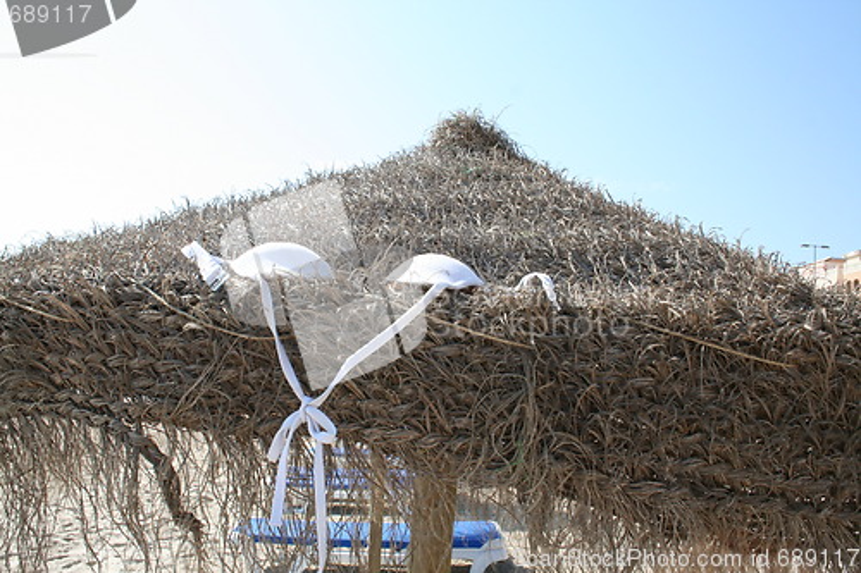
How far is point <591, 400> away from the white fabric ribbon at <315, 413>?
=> 0.40 meters.
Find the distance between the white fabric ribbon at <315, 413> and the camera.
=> 1.45 meters.
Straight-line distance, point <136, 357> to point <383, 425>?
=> 0.39 meters.
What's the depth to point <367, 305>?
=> 1.46 meters.
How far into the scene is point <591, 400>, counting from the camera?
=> 1.46 meters.
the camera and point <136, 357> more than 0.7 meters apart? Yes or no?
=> Yes.
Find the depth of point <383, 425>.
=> 1.47 meters.
